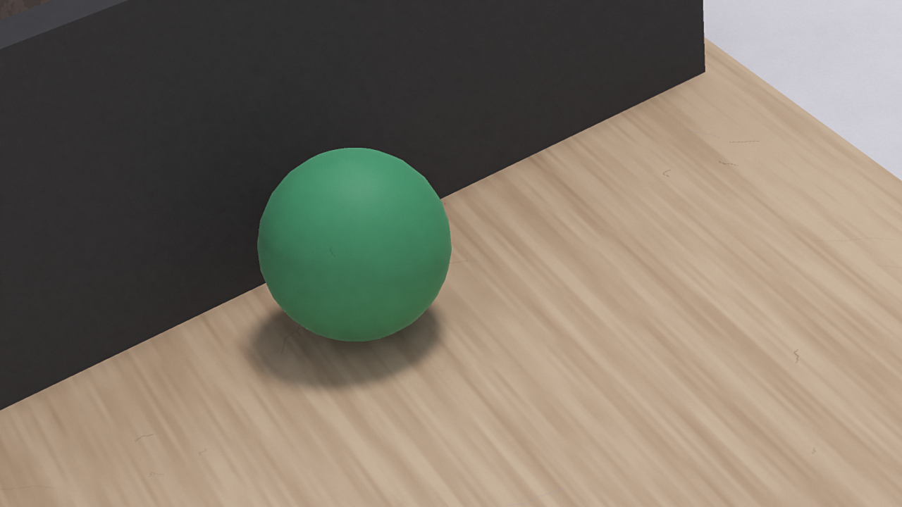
point (781, 167)/point (343, 257) farther from lens: Point (781, 167)
sensor-to-point (410, 37) distance: 521 millimetres
the ball seen at (354, 244) depth: 468 millimetres
point (268, 156) depth from viewpoint: 505 millimetres
estimated 3D distance, point (343, 257) to the ball seen at (354, 244): 3 millimetres
camera depth of point (392, 132): 527 millimetres
distance from camera to point (278, 345): 494 millimetres
point (246, 175) depth from viewpoint: 503 millimetres
